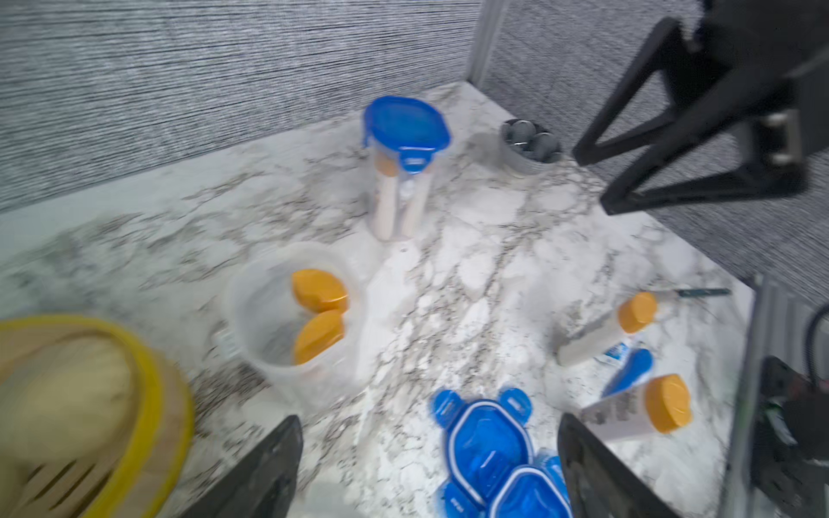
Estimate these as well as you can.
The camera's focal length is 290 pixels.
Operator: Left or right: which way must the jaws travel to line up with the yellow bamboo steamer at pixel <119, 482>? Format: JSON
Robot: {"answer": "left"}
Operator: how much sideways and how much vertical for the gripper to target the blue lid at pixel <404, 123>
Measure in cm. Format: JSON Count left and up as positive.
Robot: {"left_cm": 1.9, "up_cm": 7.5}
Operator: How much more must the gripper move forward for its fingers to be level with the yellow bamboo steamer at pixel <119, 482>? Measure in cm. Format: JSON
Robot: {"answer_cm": 3.3}
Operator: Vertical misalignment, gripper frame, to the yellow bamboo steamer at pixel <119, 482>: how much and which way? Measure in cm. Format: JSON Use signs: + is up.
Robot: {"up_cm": -9.3}
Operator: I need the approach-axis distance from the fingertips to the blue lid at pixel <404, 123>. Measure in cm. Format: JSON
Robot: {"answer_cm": 24.5}
